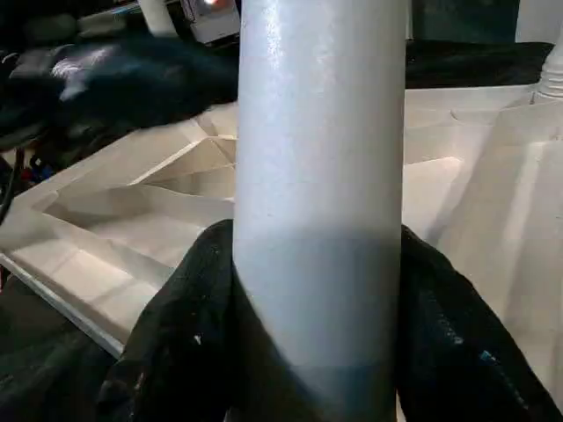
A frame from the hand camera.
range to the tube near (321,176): 0.071m
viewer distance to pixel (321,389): 0.073m
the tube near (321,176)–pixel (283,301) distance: 0.027m
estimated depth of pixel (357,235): 0.072m
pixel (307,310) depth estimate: 0.071m
